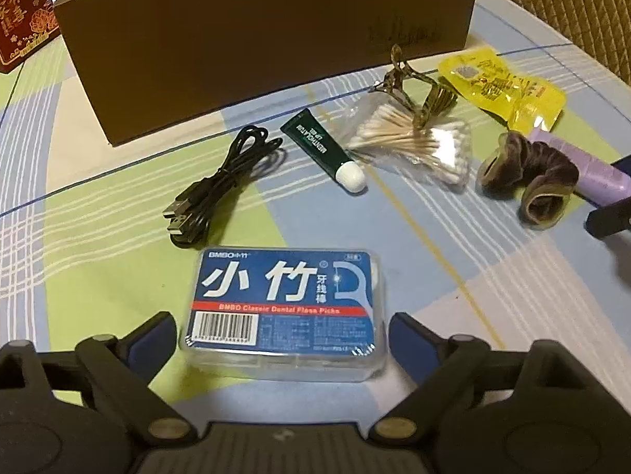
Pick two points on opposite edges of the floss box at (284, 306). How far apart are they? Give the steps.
Real span ~ 5.7 cm
Opposite edges: (283, 379), (286, 249)
Span in the image = sqrt((286 - 283)**2 + (379 - 249)**2) = 130 px
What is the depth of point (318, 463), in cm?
5.2
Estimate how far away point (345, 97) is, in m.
0.292
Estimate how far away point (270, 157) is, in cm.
25.7
